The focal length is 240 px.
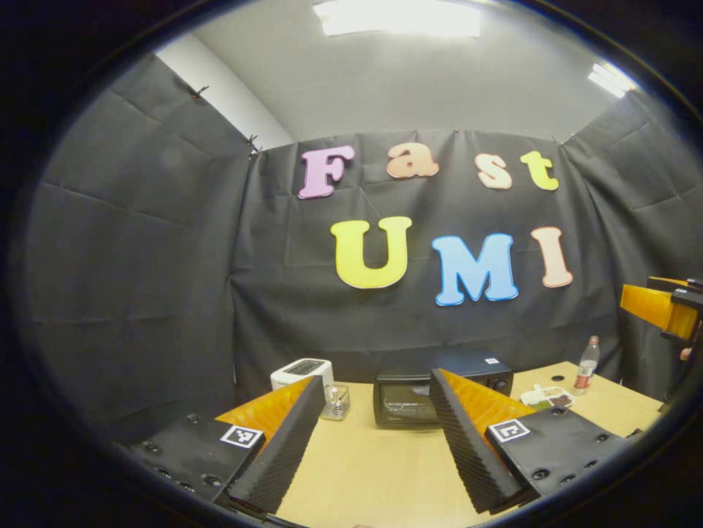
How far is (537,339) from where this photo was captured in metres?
0.72

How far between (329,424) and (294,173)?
52.31 inches

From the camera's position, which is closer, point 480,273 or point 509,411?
point 509,411

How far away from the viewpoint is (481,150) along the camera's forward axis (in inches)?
40.81

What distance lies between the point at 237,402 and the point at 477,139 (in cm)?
204.9

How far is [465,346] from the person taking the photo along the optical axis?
0.81m

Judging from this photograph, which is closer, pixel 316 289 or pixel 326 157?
pixel 316 289

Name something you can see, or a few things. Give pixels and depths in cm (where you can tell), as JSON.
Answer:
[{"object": "small glass jar", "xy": [337, 402]}, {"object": "bottle", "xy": [586, 365]}, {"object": "wooden table", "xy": [376, 469]}, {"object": "black electric oven", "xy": [405, 400], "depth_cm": 48.8}, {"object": "white toaster", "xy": [301, 372], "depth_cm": 63.4}]

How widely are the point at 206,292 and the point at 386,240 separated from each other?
81.0 cm

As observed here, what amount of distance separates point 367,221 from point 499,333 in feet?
2.62

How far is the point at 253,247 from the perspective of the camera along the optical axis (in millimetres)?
1079

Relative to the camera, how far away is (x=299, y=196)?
116.5 centimetres

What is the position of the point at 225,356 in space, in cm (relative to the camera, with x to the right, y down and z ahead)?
(-55.7, 44.5, 84.0)

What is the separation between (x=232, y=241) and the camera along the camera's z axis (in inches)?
41.00

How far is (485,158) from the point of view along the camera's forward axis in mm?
1018

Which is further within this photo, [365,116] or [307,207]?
[365,116]

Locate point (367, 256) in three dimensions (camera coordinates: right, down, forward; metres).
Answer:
(0.070, -0.037, 0.993)

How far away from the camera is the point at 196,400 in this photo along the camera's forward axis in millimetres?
620
